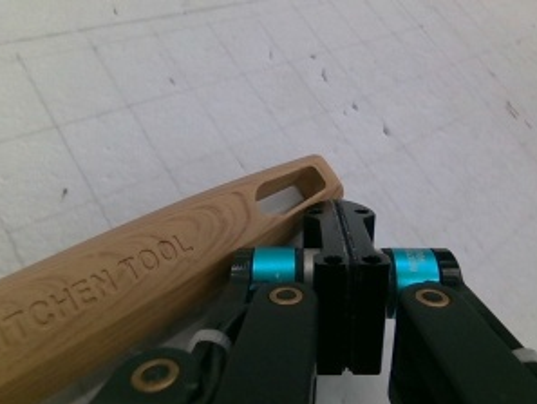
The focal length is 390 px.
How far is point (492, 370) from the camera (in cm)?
5.1
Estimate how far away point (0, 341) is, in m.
0.056
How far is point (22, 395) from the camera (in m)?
0.058
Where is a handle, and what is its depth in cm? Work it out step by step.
Pixel: (102, 292)
Edges: (95, 238), (142, 342)
Apparent size = √((142 - 95)² + (342 - 238)²) = 114 px
True size ≈ 2.0 cm
Depth = focal length · true size / apparent size = 390 · 2.0 / 114 = 6.8 cm
